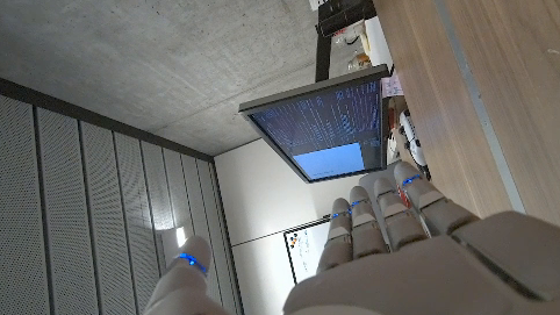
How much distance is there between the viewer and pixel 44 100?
1.496m

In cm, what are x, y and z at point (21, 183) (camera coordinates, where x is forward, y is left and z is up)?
(126.6, 113.2, -11.6)

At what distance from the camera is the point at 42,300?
115.2cm

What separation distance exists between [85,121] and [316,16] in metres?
1.415

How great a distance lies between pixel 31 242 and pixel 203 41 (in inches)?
44.66

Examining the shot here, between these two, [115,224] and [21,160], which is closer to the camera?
[21,160]

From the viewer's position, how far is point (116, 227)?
1.567 m

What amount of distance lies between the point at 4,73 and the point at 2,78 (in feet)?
0.120

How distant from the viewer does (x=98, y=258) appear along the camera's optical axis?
141.2 centimetres

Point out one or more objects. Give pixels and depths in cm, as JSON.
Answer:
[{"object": "monitor", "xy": [323, 124], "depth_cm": 74.9}]

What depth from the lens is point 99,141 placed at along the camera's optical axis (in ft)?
5.513

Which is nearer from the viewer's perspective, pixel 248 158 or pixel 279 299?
pixel 279 299

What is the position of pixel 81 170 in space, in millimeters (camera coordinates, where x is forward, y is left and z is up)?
(1523, 1062, -77)

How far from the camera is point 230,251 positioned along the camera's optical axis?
2.398 meters

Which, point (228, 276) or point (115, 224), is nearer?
point (115, 224)

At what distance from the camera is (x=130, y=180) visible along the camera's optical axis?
5.806 feet

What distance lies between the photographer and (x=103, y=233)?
4.885 ft

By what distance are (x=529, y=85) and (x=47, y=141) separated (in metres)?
1.823
